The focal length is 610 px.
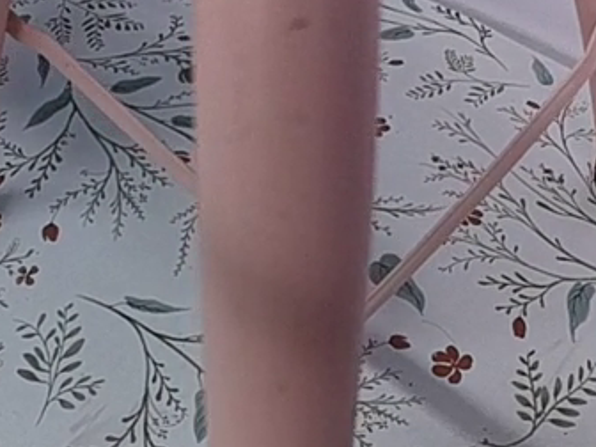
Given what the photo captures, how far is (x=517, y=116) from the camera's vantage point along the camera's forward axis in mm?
333

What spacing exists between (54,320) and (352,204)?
0.24 m

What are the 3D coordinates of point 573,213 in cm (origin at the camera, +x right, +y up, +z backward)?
(14.1, 0.6, -28.7)

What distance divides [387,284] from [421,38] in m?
0.20

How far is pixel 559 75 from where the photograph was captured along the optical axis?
359 millimetres

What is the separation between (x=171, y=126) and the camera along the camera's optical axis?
32.8 centimetres

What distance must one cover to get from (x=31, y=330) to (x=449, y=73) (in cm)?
27.6

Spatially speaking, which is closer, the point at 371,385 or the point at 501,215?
the point at 371,385

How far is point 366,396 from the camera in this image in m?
0.23

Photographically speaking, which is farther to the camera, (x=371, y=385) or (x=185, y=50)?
(x=185, y=50)

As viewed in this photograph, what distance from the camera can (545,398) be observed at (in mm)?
226

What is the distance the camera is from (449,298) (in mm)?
257

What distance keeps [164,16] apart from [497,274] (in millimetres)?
286

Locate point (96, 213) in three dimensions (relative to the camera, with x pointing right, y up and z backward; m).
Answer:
(-0.100, 0.005, -0.289)

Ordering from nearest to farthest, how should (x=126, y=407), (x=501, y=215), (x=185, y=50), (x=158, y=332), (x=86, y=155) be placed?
1. (x=126, y=407)
2. (x=158, y=332)
3. (x=501, y=215)
4. (x=86, y=155)
5. (x=185, y=50)

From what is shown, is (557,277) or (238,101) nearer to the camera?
(238,101)

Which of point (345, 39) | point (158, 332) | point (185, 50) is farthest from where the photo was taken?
point (185, 50)

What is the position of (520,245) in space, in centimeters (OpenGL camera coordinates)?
(10.6, -1.0, -27.5)

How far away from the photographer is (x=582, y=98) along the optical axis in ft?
1.13

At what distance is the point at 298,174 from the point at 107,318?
232 mm

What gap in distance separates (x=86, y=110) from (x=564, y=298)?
0.28m

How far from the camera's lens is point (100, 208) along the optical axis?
0.29 metres

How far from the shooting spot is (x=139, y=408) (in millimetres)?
225
